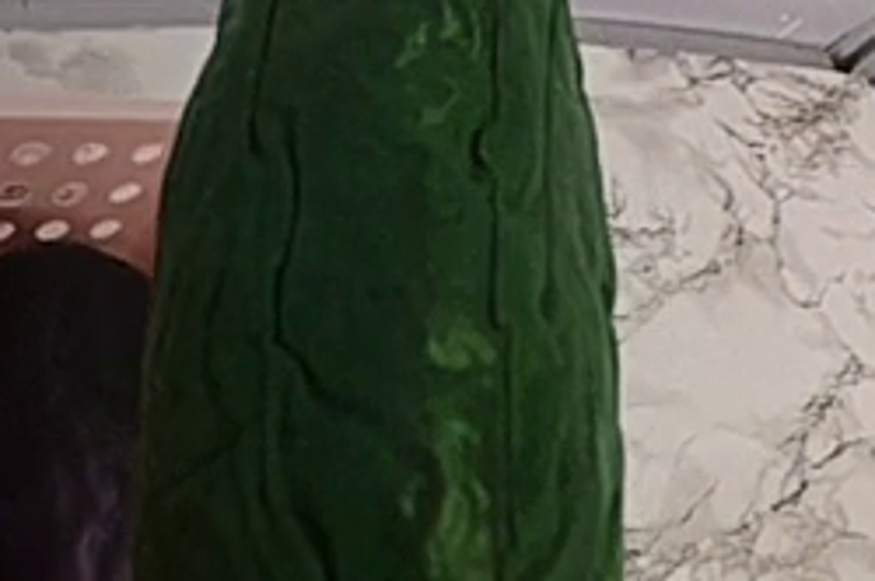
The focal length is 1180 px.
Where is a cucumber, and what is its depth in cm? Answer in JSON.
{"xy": [379, 533], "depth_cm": 6.3}
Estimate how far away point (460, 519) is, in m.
0.06
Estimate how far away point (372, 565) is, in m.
0.06
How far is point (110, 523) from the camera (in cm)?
23.8
